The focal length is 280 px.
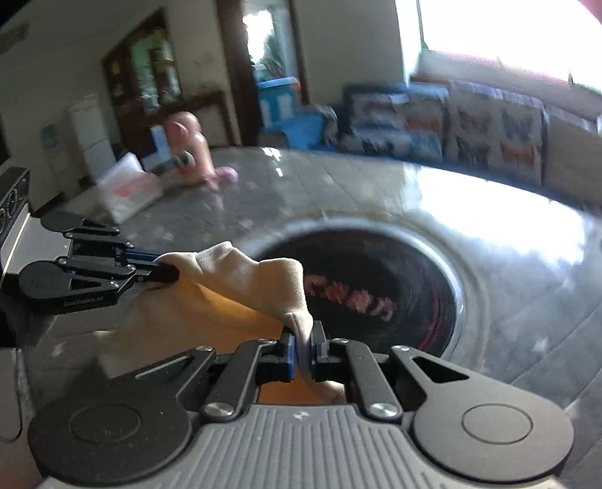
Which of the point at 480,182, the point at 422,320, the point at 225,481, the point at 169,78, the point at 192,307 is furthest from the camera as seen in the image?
the point at 169,78

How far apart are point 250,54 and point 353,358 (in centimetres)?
301.8

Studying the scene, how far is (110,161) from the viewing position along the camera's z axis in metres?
3.48

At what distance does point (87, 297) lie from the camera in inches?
6.18

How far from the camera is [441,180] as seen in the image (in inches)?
17.14

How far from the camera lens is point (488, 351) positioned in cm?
19.0

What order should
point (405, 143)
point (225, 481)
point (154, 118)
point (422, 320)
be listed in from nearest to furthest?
1. point (225, 481)
2. point (422, 320)
3. point (405, 143)
4. point (154, 118)

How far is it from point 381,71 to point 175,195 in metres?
1.75

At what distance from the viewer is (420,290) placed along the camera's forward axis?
25.9 centimetres

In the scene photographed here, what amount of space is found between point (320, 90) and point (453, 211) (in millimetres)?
1967

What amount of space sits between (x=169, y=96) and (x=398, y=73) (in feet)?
7.63

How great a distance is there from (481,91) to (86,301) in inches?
71.07

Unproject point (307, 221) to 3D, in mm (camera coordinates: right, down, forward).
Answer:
(7, -53, 379)

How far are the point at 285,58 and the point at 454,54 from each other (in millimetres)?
2738

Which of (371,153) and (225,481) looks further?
(371,153)

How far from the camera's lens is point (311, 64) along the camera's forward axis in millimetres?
1771

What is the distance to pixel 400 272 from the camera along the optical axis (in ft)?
0.93

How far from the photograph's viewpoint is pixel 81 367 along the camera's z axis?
21.8 cm

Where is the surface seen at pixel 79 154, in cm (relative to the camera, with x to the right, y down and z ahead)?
(-349.5, -165.5, 308.8)

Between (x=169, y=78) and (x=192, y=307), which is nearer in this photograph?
(x=192, y=307)

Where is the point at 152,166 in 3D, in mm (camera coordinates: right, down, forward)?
(-2037, -1265, 3248)

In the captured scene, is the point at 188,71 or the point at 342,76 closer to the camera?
the point at 342,76

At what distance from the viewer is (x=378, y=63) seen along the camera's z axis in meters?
1.52
